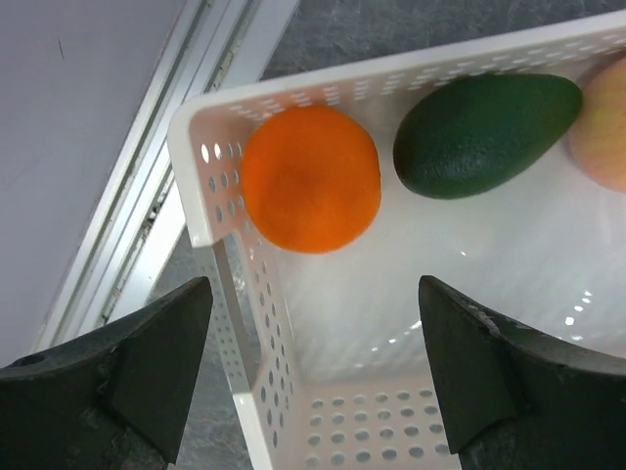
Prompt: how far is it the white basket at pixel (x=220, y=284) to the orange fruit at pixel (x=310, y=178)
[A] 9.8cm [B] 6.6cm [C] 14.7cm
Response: B

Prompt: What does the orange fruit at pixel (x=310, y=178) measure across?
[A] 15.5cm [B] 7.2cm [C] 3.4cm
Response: B

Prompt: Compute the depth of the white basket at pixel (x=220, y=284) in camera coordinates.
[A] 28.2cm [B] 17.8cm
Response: B

